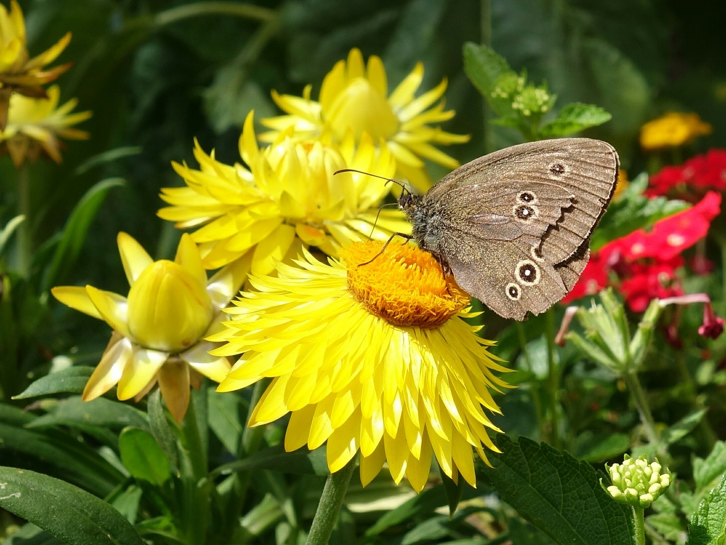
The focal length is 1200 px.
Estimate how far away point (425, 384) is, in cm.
13.1
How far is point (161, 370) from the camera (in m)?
0.139
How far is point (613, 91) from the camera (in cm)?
23.8
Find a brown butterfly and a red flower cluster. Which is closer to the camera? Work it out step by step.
Brown butterfly: pixel (518, 221), depth ≈ 15.0 cm
Red flower cluster: pixel (648, 258), depth ≈ 18.1 cm
Depths: 15.0 < 18.1
Closer: brown butterfly
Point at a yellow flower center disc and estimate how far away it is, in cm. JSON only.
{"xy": [401, 284], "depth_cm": 13.8}
